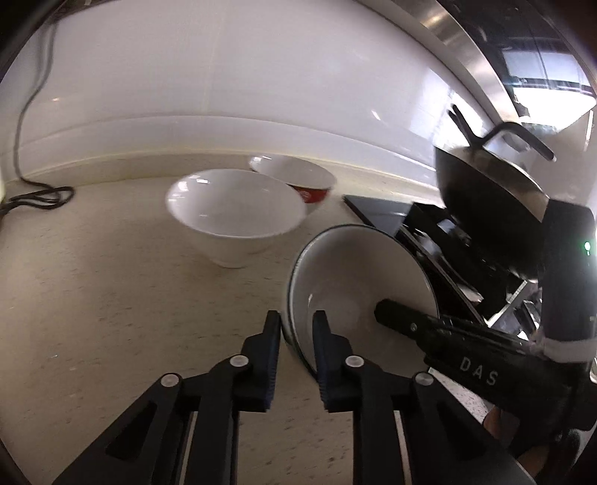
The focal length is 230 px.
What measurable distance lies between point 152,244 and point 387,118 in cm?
49.8

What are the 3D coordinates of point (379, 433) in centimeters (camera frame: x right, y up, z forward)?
(2.2, -4.7, 4.4)

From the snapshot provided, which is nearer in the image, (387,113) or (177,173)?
(177,173)

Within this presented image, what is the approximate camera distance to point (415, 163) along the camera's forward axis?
523 mm

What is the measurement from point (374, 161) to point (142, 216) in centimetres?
47.0

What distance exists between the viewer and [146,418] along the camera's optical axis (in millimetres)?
46

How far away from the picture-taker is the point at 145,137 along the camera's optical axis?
263 mm

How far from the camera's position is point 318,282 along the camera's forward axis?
0.153 meters

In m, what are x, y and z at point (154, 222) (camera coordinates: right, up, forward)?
(-0.193, 0.043, 0.268)

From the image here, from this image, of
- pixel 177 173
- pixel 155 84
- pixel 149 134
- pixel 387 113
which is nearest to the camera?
pixel 155 84

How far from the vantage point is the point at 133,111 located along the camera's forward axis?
0.228 meters

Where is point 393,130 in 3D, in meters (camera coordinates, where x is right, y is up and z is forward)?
(0.219, 0.282, 0.436)

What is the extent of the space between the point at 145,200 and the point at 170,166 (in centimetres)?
6.8

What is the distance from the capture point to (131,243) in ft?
0.765

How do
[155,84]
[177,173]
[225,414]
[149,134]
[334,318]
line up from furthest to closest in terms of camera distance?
[177,173], [149,134], [155,84], [334,318], [225,414]

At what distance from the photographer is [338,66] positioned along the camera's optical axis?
0.303 metres

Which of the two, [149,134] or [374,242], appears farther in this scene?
[149,134]

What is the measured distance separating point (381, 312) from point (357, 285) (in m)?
0.027

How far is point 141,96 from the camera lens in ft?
0.720

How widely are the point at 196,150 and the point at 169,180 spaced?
0.070m

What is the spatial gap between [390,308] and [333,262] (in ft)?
0.170

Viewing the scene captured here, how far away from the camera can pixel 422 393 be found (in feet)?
0.184

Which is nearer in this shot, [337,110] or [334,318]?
[334,318]
